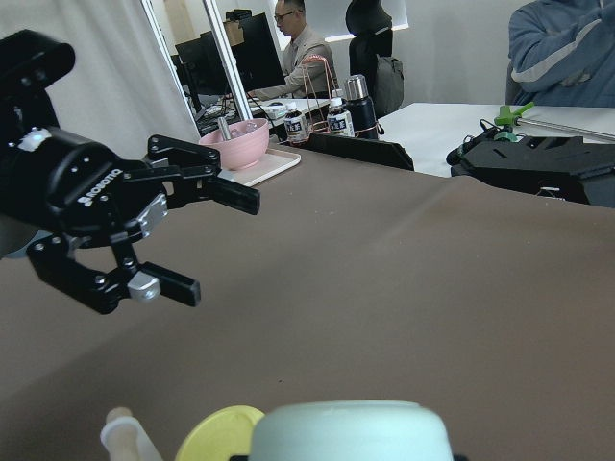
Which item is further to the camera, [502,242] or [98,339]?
[98,339]

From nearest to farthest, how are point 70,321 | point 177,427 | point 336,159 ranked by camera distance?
point 177,427 < point 70,321 < point 336,159

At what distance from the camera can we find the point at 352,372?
46.8 centimetres

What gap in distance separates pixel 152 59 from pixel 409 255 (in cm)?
159.9

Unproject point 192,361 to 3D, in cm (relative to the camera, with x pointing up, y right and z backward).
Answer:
(-16.5, -14.4, -55.3)

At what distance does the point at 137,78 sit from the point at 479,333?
175.7cm

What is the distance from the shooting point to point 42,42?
294 mm

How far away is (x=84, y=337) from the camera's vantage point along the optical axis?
672mm

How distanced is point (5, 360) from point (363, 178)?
70.7 cm

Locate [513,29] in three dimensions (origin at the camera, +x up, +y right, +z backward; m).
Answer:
(0.677, 0.694, -1.501)

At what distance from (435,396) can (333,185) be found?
0.593m

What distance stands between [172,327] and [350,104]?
0.809 metres

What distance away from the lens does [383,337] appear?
1.640 feet

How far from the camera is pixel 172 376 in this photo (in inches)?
21.23

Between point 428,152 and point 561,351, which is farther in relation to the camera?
point 428,152

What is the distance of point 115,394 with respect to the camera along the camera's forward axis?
0.538 metres

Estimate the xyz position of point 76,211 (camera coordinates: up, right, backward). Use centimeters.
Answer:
(1.1, -15.0, -28.7)

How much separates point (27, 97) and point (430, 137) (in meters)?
1.220

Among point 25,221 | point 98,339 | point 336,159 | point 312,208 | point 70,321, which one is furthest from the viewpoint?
point 336,159

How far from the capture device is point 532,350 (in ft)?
1.409

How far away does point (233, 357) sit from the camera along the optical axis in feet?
1.772

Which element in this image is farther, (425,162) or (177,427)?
(425,162)

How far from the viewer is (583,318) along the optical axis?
17.54 inches
